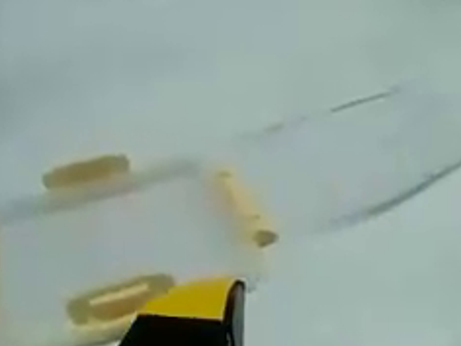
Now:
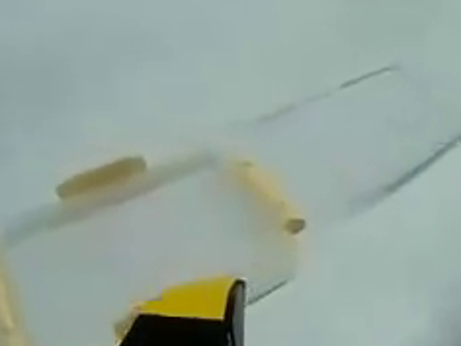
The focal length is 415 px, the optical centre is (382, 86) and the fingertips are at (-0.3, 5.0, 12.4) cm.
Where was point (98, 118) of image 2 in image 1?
[97, 120]
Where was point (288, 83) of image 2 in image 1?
[288, 100]
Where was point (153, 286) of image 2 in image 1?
[120, 276]
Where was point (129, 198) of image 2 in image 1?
[109, 196]
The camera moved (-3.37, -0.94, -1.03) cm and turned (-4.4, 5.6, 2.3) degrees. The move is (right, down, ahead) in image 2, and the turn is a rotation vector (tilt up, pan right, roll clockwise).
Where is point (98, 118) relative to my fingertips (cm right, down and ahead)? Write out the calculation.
Match in image 1: (97, 120)
Lens distortion: too large to triangulate
Estimated depth ≈ 26.5 cm
Right of the camera ≈ -21.9 cm
Down from the camera ≈ 2.4 cm
Offset = (right, down, depth) − fingertips = (-21.9, 2.4, 26.5) − (-0.3, 5.0, 12.4) = (-21.6, -2.6, 14.1) cm
If I closed now, would that point be between the fingertips? no
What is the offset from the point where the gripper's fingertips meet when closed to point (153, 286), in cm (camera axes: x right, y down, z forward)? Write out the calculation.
Match in image 1: (120, 276)
Lens distortion: too large to triangulate
Estimated depth ≈ 18.2 cm
Right of the camera ≈ -12.5 cm
Down from the camera ≈ 10.9 cm
Offset = (right, down, depth) − fingertips = (-12.5, 10.9, 18.2) − (-0.3, 5.0, 12.4) = (-12.2, 5.9, 5.8) cm
If I closed now, would that point be between the fingertips? no
